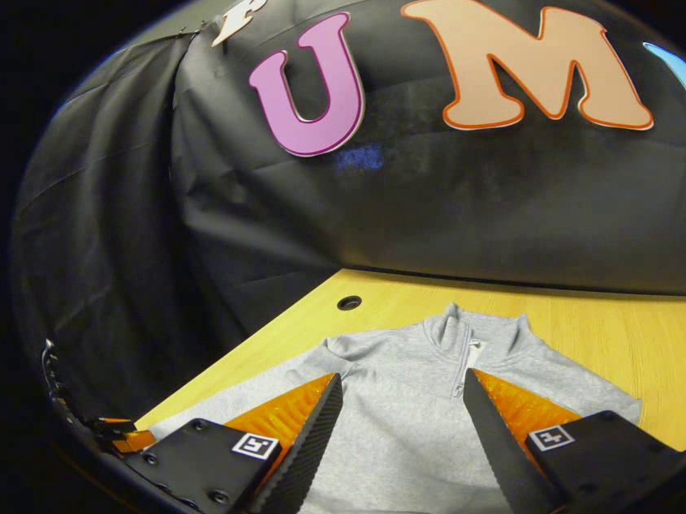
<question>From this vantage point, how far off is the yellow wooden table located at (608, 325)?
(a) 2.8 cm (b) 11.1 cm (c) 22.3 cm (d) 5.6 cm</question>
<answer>(c) 22.3 cm</answer>
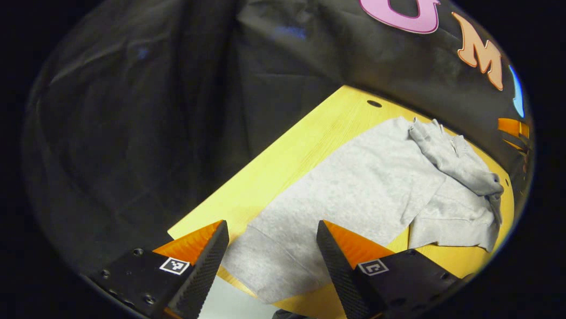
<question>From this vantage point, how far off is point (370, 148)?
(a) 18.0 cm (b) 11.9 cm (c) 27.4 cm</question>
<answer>(c) 27.4 cm</answer>
